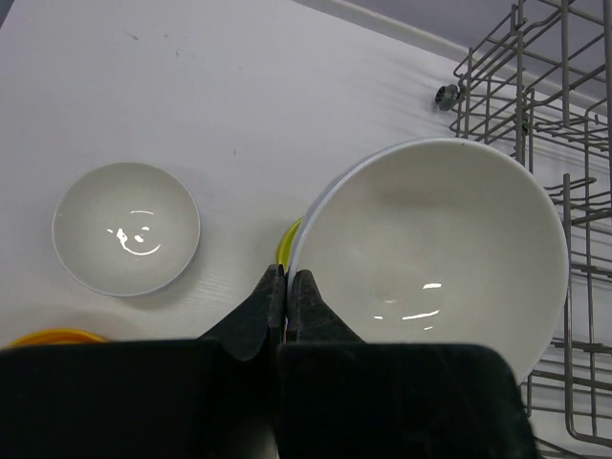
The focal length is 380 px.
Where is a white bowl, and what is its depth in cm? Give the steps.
Location: (126, 222)
Edge pixels: (126, 163), (126, 295)
Size in the image = 295 − 163 = 132 px
True size ≈ 11.7 cm
Depth = focal length × true size ÷ size in the image = 380 × 11.7 ÷ 132 = 33.7 cm
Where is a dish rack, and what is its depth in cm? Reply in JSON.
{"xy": [507, 99], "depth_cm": 52.1}
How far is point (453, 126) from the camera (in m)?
0.527
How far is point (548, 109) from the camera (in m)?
0.565
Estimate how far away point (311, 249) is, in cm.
16.4
